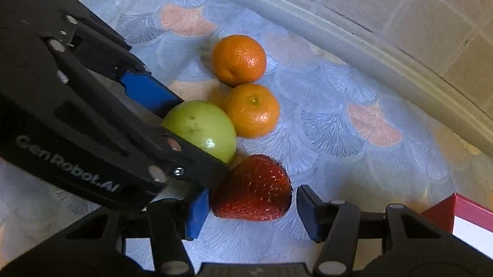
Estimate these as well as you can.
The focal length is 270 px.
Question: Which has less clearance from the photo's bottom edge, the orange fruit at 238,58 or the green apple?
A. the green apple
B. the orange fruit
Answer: A.

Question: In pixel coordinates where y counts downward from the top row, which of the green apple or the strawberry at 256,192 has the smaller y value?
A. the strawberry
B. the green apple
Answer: B.

